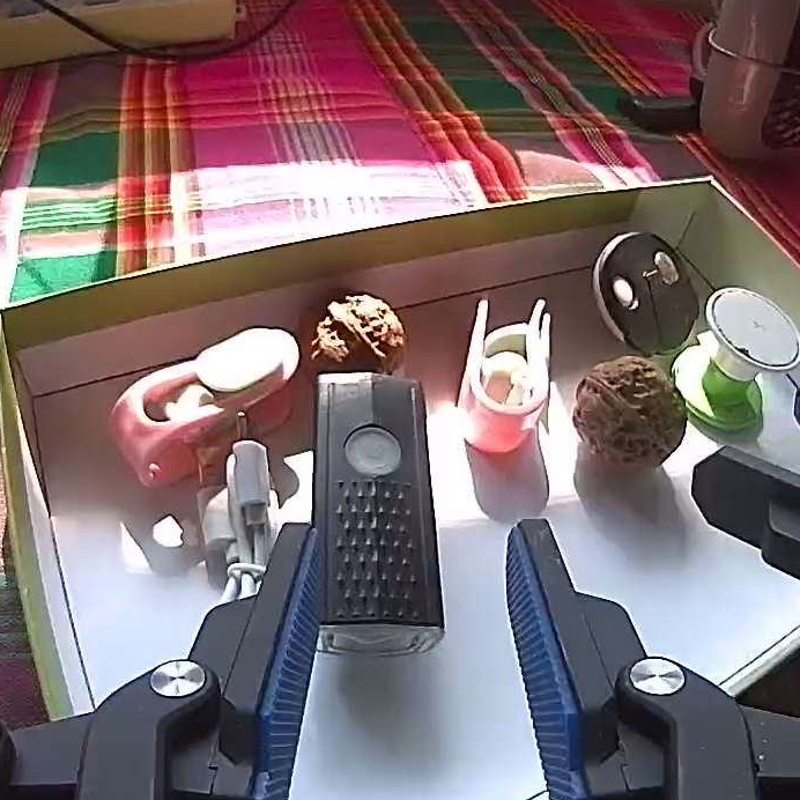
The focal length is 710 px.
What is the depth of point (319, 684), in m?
0.144
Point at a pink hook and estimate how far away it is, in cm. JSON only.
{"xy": [199, 400], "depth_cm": 16.6}
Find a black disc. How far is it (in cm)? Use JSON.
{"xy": [638, 294], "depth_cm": 21.8}
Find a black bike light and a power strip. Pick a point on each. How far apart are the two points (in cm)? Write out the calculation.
Black bike light: at (378, 513), depth ≈ 15.0 cm
Power strip: at (31, 22), depth ≈ 29.5 cm
Difference in the image plane ≈ 27.6 cm
Depth difference = 29.5 - 15.0 = 14.5 cm
Straight-line distance = √(difference in the image plane² + depth difference²) = √(27.6² + 14.5²) = 31.2 cm
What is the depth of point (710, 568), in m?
0.178
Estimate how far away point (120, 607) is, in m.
0.147
